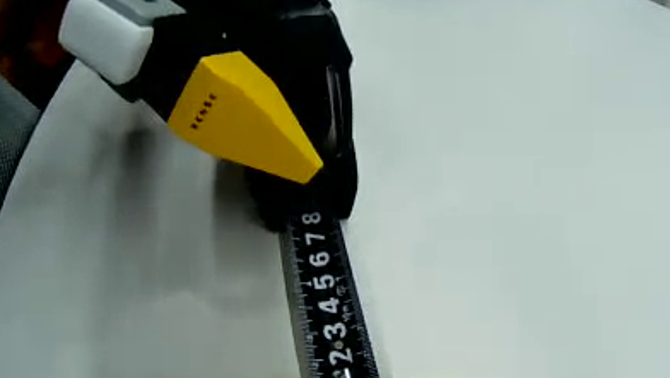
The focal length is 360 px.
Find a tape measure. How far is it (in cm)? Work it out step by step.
Pixel: (329, 318)
Edges: (295, 322), (359, 305)
Span in the image = √((359 − 295)² + (322 − 305)²) = 66 px
Actual span ≈ 2.3 cm
Depth = focal length × actual span ÷ span in the image = 360 × 2.3 ÷ 66 = 12.5 cm
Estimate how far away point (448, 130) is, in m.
0.198
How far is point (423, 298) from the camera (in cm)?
14.5
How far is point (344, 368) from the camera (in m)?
0.114
